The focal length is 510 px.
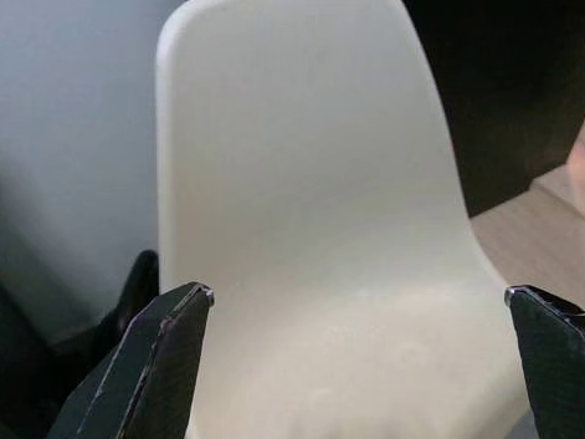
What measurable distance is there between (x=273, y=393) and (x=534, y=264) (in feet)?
2.587

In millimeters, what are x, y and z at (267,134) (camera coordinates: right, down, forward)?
(-19, -69, 418)

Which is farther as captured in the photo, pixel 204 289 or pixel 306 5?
pixel 306 5

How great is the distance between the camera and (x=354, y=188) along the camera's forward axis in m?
0.481

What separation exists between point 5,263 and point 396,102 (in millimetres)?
696

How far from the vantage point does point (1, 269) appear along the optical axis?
84.2cm

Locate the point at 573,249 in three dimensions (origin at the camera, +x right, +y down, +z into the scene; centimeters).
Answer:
(62.9, 6.5, 108.4)

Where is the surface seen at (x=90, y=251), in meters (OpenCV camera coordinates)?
(-0.346, 0.055, 0.896)

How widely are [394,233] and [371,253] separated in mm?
31

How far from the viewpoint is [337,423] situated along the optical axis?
48.0 centimetres

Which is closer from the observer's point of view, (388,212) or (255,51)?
(255,51)

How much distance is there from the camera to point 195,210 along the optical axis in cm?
40.8

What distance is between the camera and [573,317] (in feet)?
0.277

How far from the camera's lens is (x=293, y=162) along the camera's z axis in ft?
1.443

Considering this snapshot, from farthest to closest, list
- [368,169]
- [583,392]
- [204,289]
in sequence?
[368,169]
[204,289]
[583,392]

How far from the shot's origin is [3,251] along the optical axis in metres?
0.831

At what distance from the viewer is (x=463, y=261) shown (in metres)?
0.560

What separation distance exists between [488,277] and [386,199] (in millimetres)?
163

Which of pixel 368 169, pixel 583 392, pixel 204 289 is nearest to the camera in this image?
pixel 583 392

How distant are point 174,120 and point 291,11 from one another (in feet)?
0.404

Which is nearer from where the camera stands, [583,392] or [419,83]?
[583,392]

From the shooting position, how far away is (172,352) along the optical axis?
86mm

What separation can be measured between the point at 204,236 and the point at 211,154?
0.069 meters
